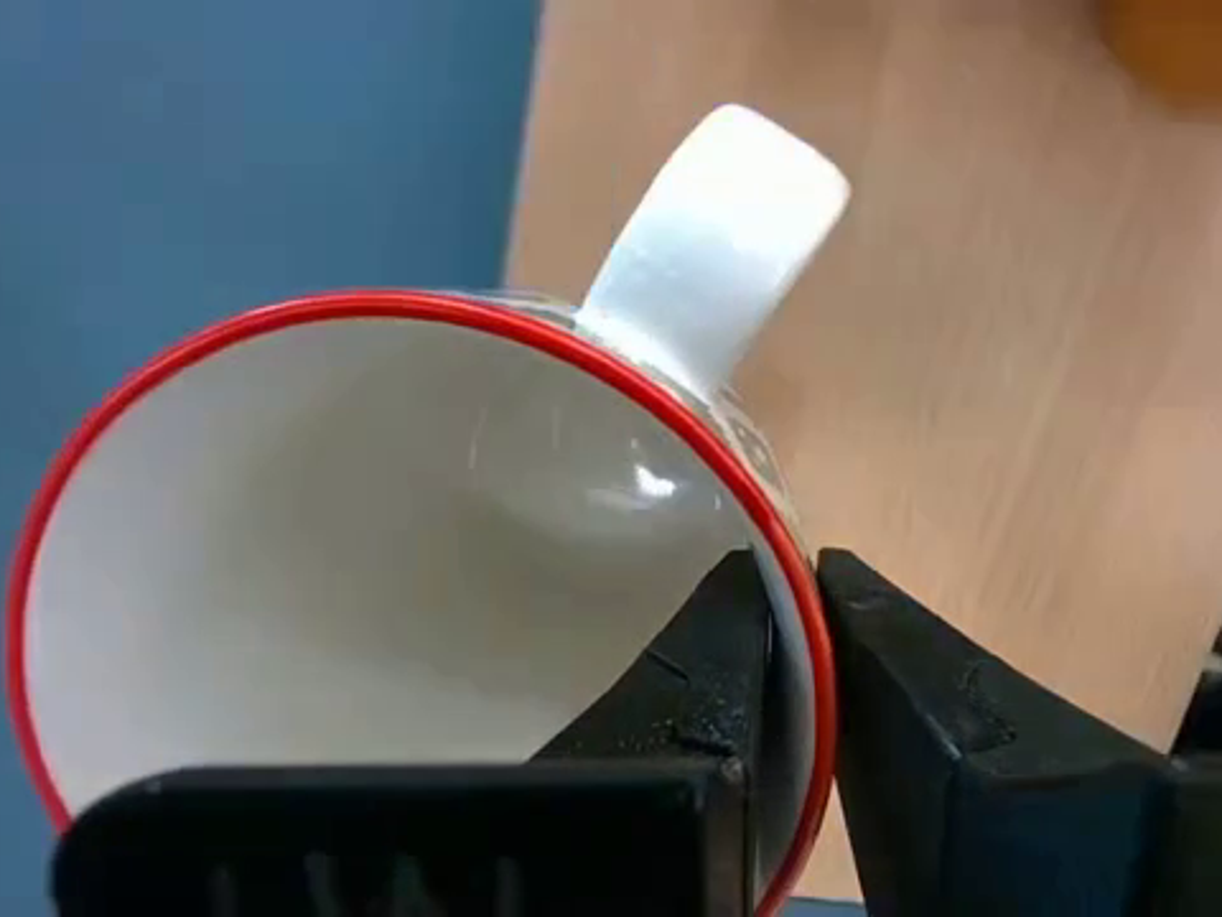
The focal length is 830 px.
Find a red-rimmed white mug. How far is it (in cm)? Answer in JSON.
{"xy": [395, 505], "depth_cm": 11.5}
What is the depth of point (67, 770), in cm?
9.2
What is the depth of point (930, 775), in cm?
6.2
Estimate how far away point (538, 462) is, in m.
0.121
